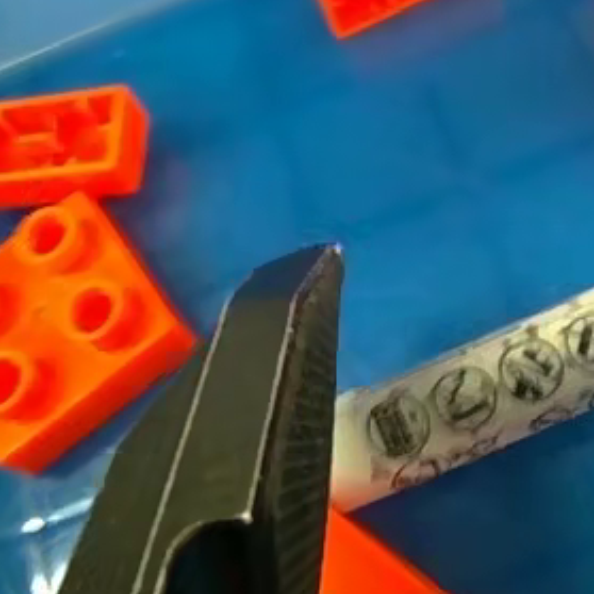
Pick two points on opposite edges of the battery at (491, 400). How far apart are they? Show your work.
True span ≈ 1.5 cm
Opposite edges: (468, 344), (510, 444)
Span in pixels = sqrt((510 - 468)^2 + (444 - 344)^2) = 108 px
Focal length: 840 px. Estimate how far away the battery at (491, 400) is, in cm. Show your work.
Distance from the camera = focal length * true span / span in pixels = 840 * 1.5 / 108 = 11.7 cm
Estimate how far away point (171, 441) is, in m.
0.07
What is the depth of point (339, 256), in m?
0.10
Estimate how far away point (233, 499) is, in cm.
6.0
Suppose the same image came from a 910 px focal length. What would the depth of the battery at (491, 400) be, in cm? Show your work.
Distance from the camera = focal length * true span / span in pixels = 910 * 1.5 / 108 = 12.6 cm
